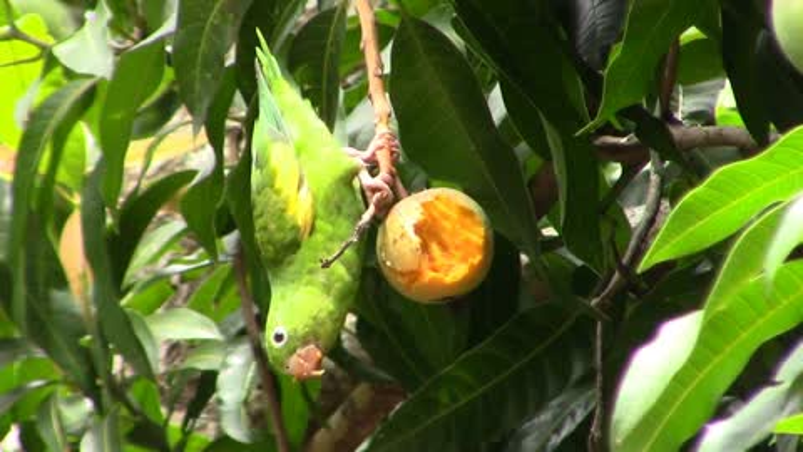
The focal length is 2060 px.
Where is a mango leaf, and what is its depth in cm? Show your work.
Location: (27, 173)
Edge pixels: (14, 320), (67, 84)
Span in pixels = sqrt((67 - 14)^2 + (320 - 84)^2) = 242 px
Real span: about 17.0 cm
Depth = focal length * real span / span in pixels = 2060 * 17.0 / 242 = 144.7 cm
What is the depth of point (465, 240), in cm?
113.1
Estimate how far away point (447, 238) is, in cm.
112.9
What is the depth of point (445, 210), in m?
1.130
